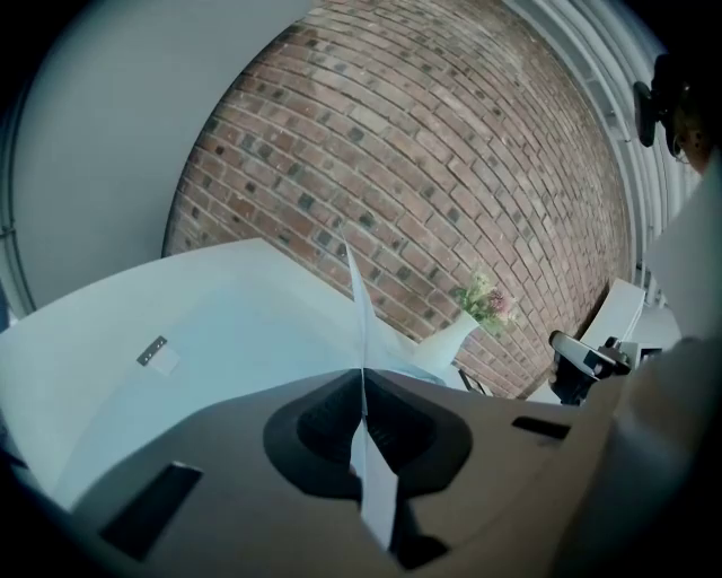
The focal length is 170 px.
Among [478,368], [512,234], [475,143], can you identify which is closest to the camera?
[475,143]

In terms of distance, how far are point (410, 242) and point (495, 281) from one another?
0.381 metres

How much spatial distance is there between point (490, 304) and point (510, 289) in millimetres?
333

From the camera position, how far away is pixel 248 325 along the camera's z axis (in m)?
0.235

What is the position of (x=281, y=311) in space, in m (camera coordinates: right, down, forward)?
(-0.154, 0.046, 0.312)

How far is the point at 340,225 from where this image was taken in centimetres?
48.0

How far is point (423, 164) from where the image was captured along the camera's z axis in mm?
415

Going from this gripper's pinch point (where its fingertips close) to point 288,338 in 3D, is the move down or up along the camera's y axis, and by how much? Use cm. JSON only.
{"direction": "down", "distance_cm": 3.3}

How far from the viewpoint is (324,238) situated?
49.4 centimetres

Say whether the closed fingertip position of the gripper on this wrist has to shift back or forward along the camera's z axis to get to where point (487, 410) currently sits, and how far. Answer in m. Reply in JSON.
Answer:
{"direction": "back", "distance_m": 0.065}

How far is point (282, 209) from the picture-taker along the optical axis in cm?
46.2

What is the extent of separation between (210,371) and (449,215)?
633 mm

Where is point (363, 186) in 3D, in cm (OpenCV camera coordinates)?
(0.8, -28.2, 44.2)

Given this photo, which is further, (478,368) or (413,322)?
(478,368)

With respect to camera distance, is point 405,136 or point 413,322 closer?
point 405,136

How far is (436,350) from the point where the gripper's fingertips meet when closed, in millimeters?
400

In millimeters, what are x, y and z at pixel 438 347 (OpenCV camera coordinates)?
(213, 166, 435)

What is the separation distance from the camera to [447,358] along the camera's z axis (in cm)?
42.3

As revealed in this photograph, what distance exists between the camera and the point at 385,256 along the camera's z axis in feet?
1.684

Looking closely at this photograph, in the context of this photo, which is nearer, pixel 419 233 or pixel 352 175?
pixel 352 175

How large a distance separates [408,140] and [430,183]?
0.140 metres

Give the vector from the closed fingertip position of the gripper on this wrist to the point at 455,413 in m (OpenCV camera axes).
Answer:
(0.025, -0.008, -0.062)

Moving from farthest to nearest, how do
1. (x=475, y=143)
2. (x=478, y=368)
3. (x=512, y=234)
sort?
1. (x=478, y=368)
2. (x=512, y=234)
3. (x=475, y=143)

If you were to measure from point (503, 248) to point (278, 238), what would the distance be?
771 millimetres

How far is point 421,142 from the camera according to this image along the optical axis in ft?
1.284

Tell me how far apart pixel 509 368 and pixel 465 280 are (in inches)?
28.20

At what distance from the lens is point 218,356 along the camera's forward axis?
168 millimetres
